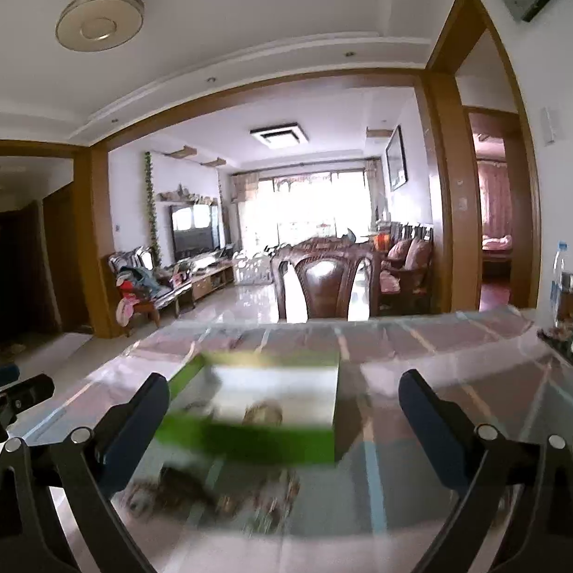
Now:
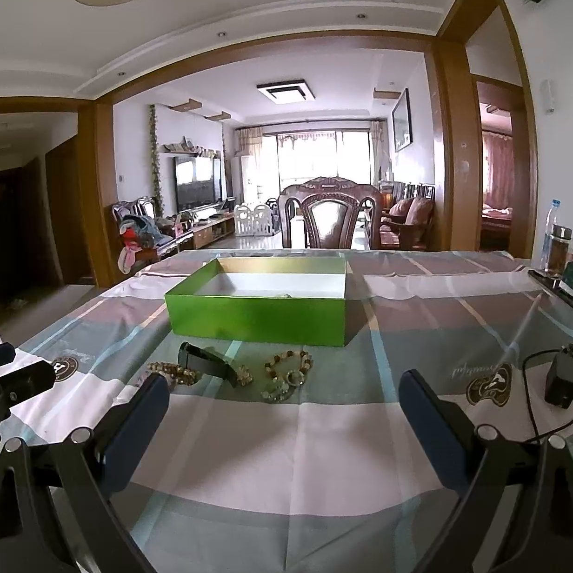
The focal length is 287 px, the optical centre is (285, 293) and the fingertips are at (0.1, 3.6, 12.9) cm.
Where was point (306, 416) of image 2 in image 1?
[289, 554]
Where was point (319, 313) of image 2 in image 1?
[306, 436]
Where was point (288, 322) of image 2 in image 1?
[273, 445]
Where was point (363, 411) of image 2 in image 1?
[349, 549]
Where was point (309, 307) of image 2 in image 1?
[296, 433]
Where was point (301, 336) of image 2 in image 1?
[288, 457]
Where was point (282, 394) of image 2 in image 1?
[265, 528]
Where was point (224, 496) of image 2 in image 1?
out of view
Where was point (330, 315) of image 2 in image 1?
[318, 436]
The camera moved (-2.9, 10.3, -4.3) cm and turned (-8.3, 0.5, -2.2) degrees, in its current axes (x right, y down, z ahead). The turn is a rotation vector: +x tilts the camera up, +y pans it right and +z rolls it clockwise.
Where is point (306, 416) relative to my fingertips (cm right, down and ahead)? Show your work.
Match in image 1: (289, 554)
Lens distortion: too large to triangulate
Estimated depth: about 27.7 cm
Right of the camera: about 2.1 cm
Down from the camera: about 12.7 cm
From the fingertips = (right, down, depth) - fingertips = (2.1, 12.7, 27.7) - (0.1, 3.6, 12.9) = (2.0, 9.1, 14.8) cm
Between the fingers? no
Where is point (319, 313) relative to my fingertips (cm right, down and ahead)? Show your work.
Match in image 1: (306, 436)
Lens distortion: too large to triangulate
Estimated depth: about 37.6 cm
Right of the camera = (x - centre x) * depth / focal length = (319 - 285) * 37.6 / 287 = 4.5 cm
Down from the camera = (y - centre y) * depth / focal length = (313 - 293) * 37.6 / 287 = 2.6 cm
From the fingertips = (right, down, depth) - fingertips = (4.5, 2.6, 37.6) - (0.1, 3.6, 12.9) = (4.4, -1.0, 24.7) cm
Between the fingers? no
